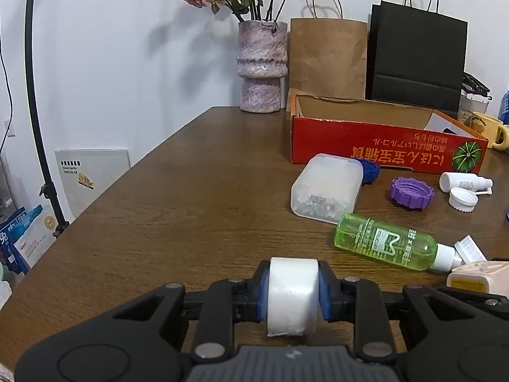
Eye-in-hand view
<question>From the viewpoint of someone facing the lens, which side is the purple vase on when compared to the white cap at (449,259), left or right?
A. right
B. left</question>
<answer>A</answer>
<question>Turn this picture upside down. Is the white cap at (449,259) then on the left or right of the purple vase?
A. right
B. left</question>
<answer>B</answer>
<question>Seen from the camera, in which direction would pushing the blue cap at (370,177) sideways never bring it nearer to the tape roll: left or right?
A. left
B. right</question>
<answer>B</answer>
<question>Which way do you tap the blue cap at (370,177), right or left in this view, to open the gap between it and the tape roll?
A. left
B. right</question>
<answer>B</answer>
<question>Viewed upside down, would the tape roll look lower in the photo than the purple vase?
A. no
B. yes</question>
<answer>A</answer>
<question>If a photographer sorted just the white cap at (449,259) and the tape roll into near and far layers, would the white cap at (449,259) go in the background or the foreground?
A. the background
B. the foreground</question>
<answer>A</answer>
